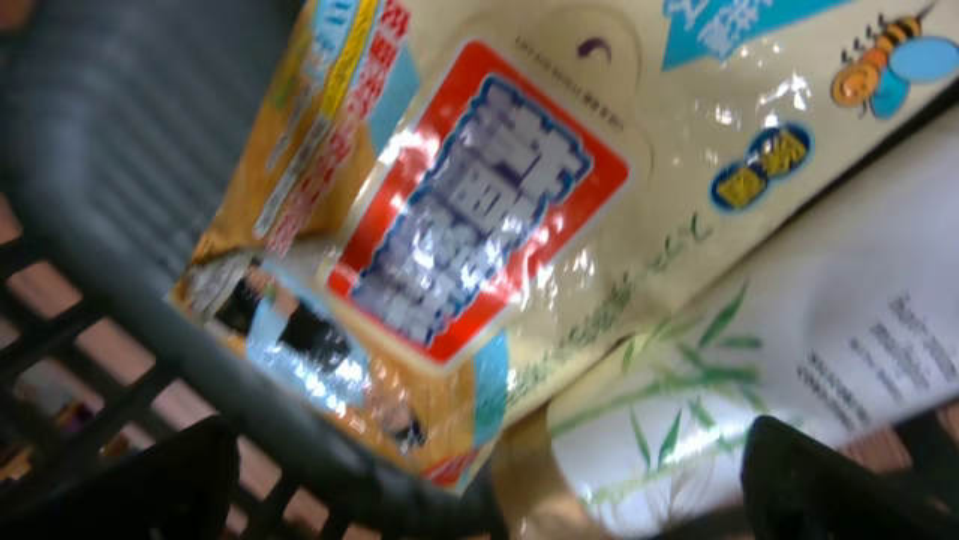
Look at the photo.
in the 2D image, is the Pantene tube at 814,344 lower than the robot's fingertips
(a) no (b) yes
a
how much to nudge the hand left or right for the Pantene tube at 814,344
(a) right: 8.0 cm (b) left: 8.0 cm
a
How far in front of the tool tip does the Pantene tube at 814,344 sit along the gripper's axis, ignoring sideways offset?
2.4 cm.
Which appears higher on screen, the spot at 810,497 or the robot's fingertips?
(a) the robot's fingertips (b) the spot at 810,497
a
